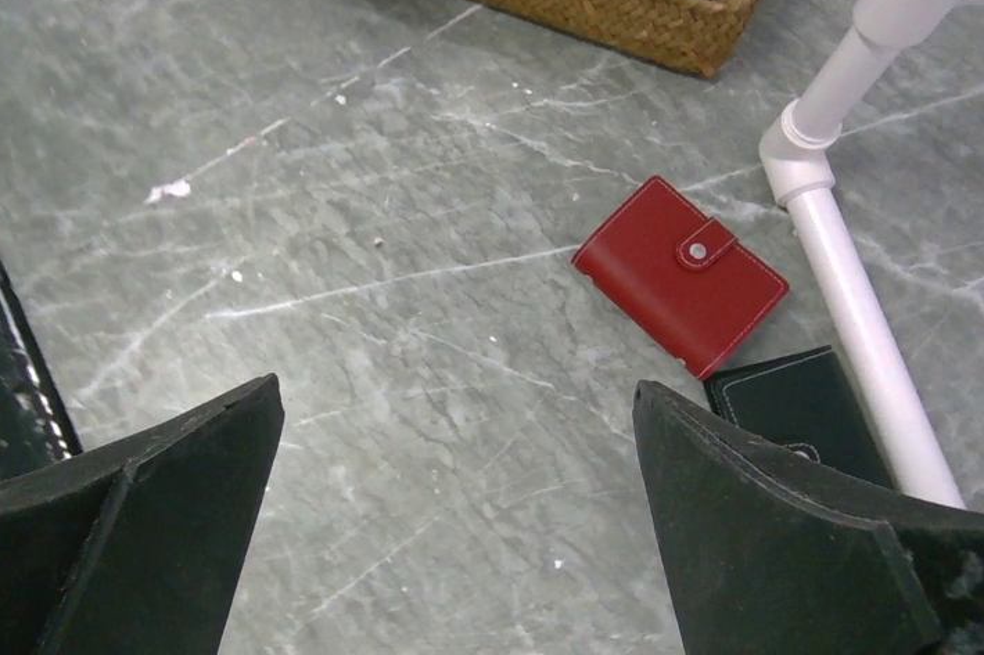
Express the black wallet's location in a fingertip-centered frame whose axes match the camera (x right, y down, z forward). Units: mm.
(177, 25, 182)

